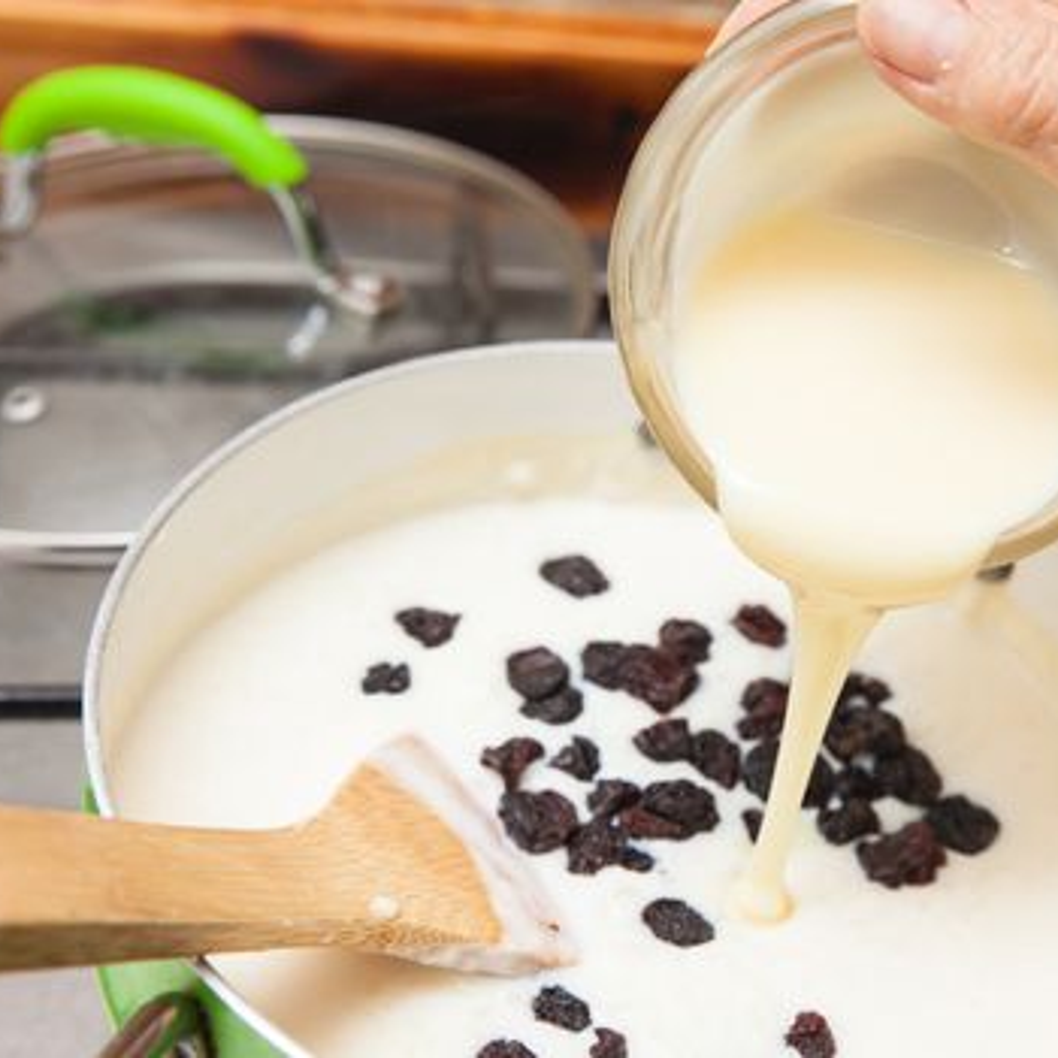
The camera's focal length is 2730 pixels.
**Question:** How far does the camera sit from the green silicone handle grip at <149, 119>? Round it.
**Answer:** 0.69 metres

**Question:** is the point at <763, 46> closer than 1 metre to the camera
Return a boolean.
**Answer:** true

